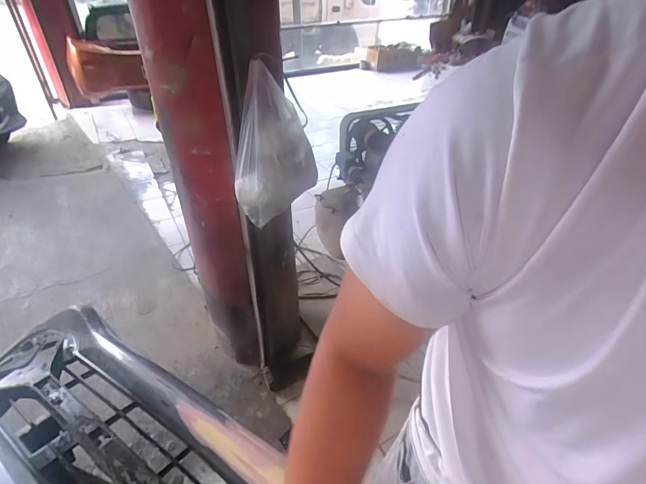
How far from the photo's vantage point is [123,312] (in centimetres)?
203.2

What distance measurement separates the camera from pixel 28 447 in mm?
550

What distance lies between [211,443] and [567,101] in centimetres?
53.5

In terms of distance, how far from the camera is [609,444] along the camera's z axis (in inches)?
8.59

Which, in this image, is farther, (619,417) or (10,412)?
(10,412)

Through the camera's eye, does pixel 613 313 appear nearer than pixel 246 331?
Yes

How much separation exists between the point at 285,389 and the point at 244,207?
2.879 feet

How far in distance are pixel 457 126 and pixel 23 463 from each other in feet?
2.105

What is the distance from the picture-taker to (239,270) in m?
1.429

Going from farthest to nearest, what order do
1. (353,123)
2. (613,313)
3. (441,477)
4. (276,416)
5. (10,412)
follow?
(353,123)
(276,416)
(10,412)
(441,477)
(613,313)

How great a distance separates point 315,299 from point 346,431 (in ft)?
5.448

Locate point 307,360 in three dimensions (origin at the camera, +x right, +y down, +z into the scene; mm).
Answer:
(-67, 517, 1699)

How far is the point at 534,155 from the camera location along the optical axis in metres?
0.171

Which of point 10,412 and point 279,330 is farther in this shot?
point 279,330

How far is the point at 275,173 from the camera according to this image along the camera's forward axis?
102.0 cm

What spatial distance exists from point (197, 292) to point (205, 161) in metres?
1.198

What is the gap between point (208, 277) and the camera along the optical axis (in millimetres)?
1437

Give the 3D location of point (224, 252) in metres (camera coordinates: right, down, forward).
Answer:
(-0.348, 0.037, 1.377)

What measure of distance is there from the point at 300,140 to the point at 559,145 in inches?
36.00

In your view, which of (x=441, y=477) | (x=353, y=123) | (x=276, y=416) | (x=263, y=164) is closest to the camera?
(x=441, y=477)

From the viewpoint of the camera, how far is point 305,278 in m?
2.201

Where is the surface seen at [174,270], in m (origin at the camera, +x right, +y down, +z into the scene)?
(-0.872, 0.165, 2.291)

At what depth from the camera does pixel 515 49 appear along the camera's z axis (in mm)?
192
